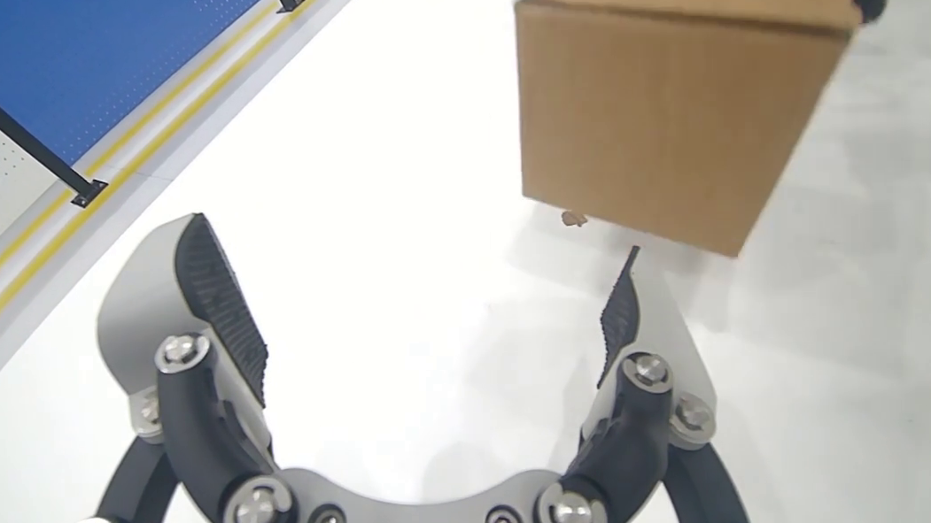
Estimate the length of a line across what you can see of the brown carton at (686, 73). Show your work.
Actual size ~ 7.7 cm
Edges: (518, 65), (827, 81)
Apparent size = sqrt((827 - 518)**2 + (81 - 65)**2) = 309 px
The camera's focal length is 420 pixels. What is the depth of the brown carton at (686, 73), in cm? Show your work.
Depth = focal length * actual size / apparent size = 420 * 7.7 / 309 = 10.5 cm
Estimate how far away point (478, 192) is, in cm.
26.4
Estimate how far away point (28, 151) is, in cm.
153.0
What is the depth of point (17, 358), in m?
0.305
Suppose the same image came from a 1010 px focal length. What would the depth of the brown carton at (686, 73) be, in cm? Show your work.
Depth = focal length * actual size / apparent size = 1010 * 7.7 / 309 = 25.2 cm
